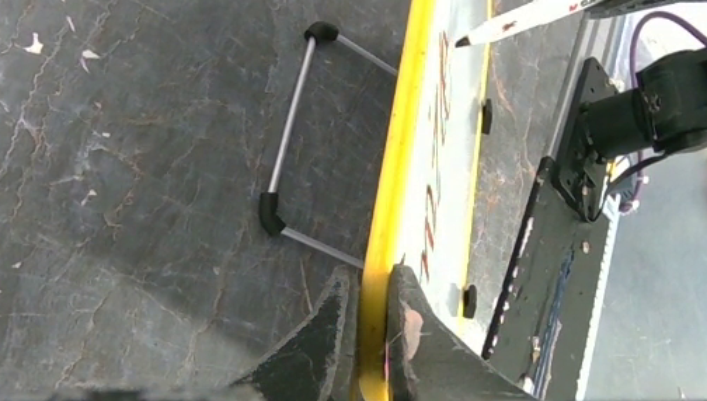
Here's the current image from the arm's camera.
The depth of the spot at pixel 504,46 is 57.2 centimeters.
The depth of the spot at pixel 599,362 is 55.4 centimeters.
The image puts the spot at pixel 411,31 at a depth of 16.8 centimeters.
